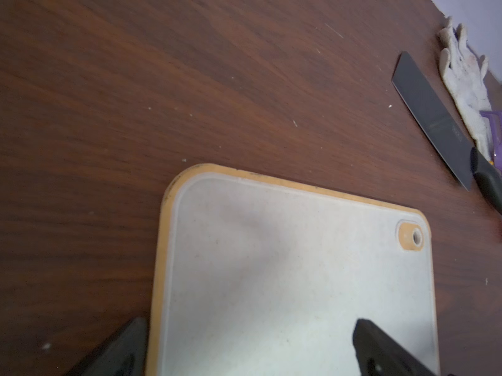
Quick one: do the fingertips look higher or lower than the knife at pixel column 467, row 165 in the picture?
In the picture, the fingertips appear lower than the knife at pixel column 467, row 165.
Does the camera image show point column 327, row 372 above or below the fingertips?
Point column 327, row 372 appears below the fingertips in the camera image.
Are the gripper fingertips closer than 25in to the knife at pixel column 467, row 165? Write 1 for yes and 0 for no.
1
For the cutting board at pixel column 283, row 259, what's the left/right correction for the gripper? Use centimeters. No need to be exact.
For the cutting board at pixel column 283, row 259: 2cm right.
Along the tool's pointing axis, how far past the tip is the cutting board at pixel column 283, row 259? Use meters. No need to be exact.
That'd be 0.04m.
